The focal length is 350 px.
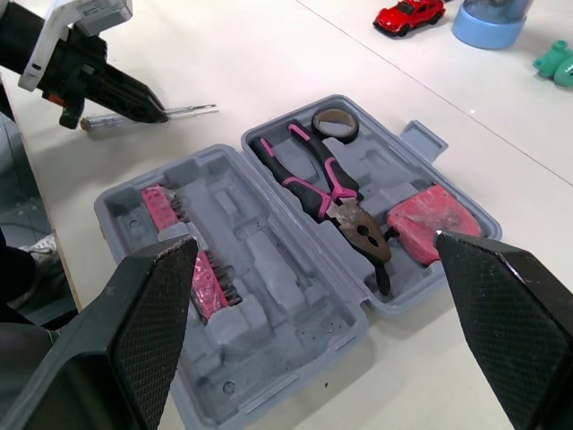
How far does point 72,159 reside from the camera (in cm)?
33.3

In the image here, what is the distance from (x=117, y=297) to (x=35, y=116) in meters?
0.404

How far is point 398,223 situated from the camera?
0.258 metres

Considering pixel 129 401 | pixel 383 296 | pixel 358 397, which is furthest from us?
pixel 383 296

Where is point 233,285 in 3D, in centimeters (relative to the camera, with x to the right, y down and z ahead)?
(-3.4, 4.5, 24.3)

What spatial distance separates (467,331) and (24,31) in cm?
34.2

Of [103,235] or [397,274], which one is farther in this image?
[103,235]

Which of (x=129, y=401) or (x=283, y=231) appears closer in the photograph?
(x=129, y=401)

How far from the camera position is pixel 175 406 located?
0.209 meters

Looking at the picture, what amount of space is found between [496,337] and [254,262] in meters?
0.190

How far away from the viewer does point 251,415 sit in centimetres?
19.3

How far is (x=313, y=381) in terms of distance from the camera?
0.702 ft

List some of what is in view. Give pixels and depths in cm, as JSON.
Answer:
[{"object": "tape roll", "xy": [337, 124], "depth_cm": 33.4}, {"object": "pink tape measure", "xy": [430, 216], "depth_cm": 25.8}, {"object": "pliers", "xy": [344, 184], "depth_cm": 28.0}]

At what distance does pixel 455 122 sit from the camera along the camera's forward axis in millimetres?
346

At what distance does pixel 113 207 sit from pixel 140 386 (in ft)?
0.811

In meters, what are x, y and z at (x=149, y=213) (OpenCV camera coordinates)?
(-0.107, -0.005, 0.284)

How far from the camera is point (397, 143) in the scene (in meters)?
0.306

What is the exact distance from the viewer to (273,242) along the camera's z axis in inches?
10.42
